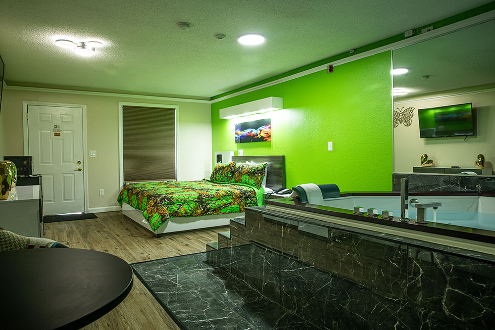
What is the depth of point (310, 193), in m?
2.60
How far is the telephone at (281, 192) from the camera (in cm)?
475.0
